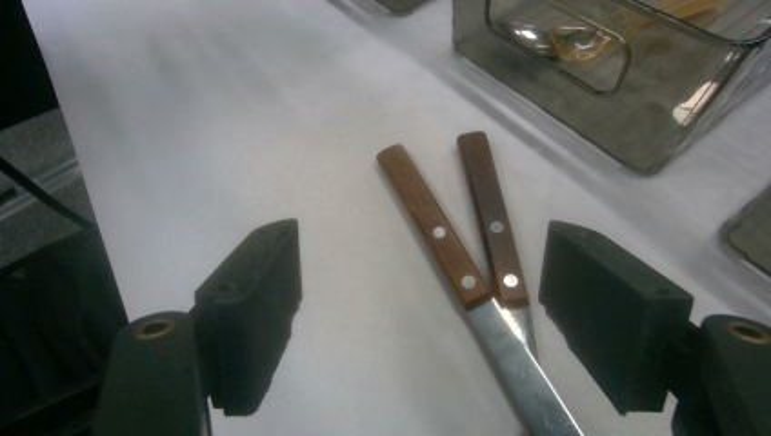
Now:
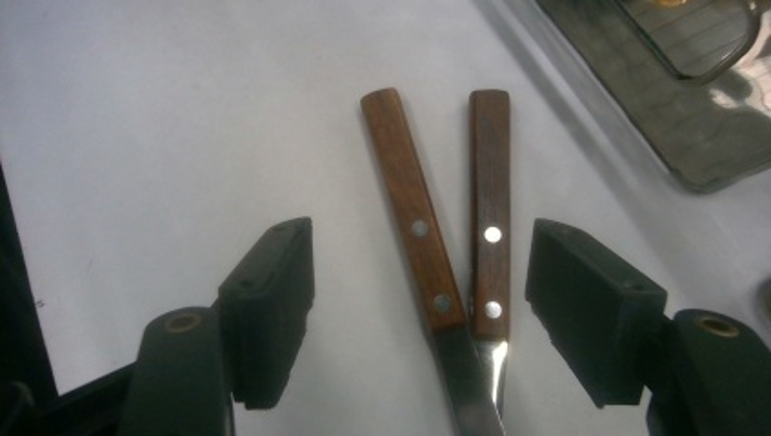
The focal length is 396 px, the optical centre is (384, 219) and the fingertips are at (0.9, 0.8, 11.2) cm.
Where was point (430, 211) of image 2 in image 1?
[445, 221]
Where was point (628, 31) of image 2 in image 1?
[558, 77]
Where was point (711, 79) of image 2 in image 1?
[616, 89]
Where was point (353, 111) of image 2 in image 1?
[372, 167]
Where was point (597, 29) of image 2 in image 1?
[538, 82]
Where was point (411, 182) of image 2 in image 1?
[426, 202]
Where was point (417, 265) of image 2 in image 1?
[442, 259]
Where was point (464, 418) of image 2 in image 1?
[507, 367]
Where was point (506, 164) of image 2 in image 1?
[494, 177]
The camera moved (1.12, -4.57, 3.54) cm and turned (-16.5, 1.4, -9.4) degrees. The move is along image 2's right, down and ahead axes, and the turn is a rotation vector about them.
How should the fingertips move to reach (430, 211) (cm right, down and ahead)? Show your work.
In image 1: (445, 221)
Lens distortion: small
Corrected for the turn = (445, 221) rotated by (16.5, -1.4, 9.4) degrees = (446, 114)
Shift in y = 114 - 211 = -97 px
Pixels from centre = 114 - 219 = -105 px
Depth = (focal length * move down - pixels from centre * move ahead) / shift = (396 * (-4.57) - (-105) * 3.54) / (-97) = (-1809.72 - (-371.7)) / (-97) = -1438.02 / (-97) = 14.8 cm
Right of the camera = (x - centre x) * depth / focal length = (430 - 384) * 14.8 / 396 = 1.7 cm
Down from the camera = (y - centre y) * depth / focal length = (211 - 219) * 14.8 / 396 = -0.3 cm
From the fingertips = (right, down, depth) - fingertips = (1.7, -0.3, 14.8) - (0.9, 0.8, 11.2) = (0.8, -1.1, 3.6) cm
Would the fingertips close on that exact spot? no
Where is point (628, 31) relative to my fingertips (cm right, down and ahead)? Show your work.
In image 1: (558, 77)
Lens distortion: small
Corrected for the turn = (558, 77) rotated by (16.5, -1.4, 9.4) degrees = (606, -31)
Shift in y = -31 - 31 = -62 px
Pixels from centre = -31 - 219 = -250 px
Depth = (focal length * move down - pixels from centre * move ahead) / shift = (396 * (-4.57) - (-250) * 3.54) / (-62) = (-1809.72 - (-885)) / (-62) = -924.72 / (-62) = 14.9 cm
Right of the camera ~ 9.3 cm
Down from the camera ~ -7.2 cm
From the fingertips = (right, down, depth) - fingertips = (9.3, -7.2, 14.9) - (0.9, 0.8, 11.2) = (8.4, -8.0, 3.7) cm
Would the fingertips close on that exact spot? no
